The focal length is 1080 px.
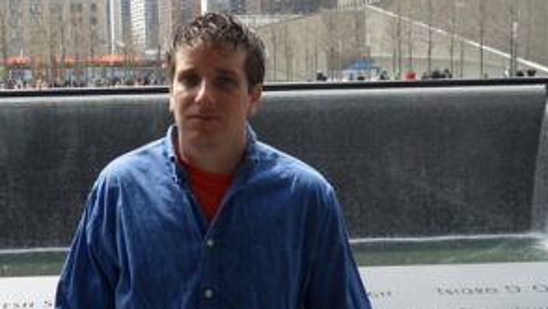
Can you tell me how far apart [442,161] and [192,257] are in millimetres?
11941

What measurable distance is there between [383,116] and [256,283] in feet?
38.7

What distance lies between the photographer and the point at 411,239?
538 inches

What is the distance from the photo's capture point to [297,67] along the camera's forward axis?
75.3m

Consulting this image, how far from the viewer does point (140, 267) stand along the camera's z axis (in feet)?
7.22

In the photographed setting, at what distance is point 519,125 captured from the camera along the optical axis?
14019mm

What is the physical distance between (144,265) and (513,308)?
5.73 ft

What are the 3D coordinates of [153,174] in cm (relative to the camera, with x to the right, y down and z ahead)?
(-25, 4, 225)

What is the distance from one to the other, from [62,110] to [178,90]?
37.6 ft

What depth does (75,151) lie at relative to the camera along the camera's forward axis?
44.1 feet

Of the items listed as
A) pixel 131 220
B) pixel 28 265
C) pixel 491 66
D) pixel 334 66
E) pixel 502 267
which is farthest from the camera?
pixel 334 66

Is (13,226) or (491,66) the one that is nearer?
(13,226)

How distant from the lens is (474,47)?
1954 inches

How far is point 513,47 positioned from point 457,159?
3070cm

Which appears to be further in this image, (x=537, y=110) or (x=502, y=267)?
(x=537, y=110)

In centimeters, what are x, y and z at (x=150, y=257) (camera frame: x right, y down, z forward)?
(-25, 21, 220)

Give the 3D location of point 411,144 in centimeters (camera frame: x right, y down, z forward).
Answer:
(175, -13, 1393)

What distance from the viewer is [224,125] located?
2218 mm

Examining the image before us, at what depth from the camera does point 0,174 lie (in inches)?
526

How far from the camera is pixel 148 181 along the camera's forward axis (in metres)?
2.23

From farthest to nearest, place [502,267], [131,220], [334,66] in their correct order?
1. [334,66]
2. [502,267]
3. [131,220]

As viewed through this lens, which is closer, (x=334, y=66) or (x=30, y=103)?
(x=30, y=103)

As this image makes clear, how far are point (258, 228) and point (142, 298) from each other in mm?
281
